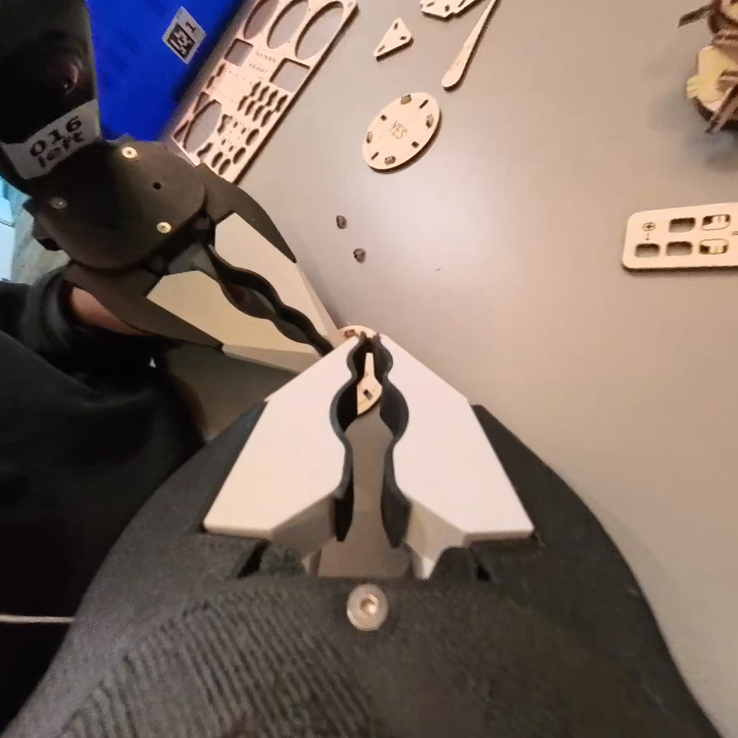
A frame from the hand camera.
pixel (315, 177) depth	0.255 metres
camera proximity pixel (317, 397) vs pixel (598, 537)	pixel (598, 537)
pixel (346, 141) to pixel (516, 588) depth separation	0.191 metres
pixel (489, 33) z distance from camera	0.202 metres
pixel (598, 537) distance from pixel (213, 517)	0.071 metres
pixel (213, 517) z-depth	0.066 metres
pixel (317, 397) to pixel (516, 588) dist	0.062 metres
